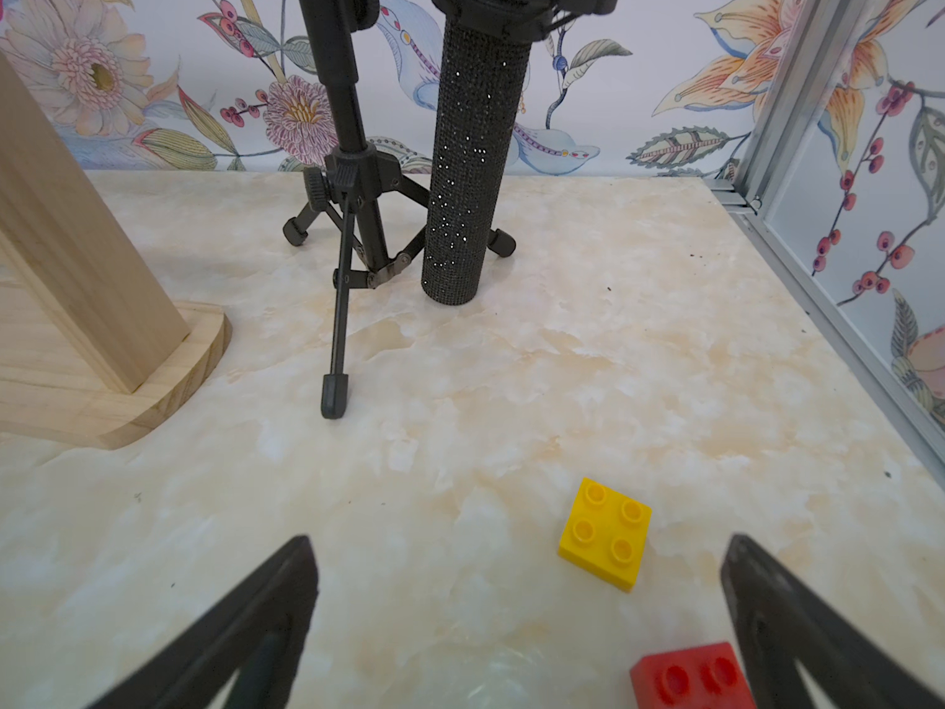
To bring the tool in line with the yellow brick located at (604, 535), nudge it right.
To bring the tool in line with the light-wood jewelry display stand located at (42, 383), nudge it left.
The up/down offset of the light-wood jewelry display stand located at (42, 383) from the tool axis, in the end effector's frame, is 3 centimeters down.
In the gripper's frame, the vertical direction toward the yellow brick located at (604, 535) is down.
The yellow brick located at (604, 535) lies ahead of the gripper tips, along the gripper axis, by 6 centimeters.
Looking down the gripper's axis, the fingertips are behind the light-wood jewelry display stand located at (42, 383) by 11 centimeters.
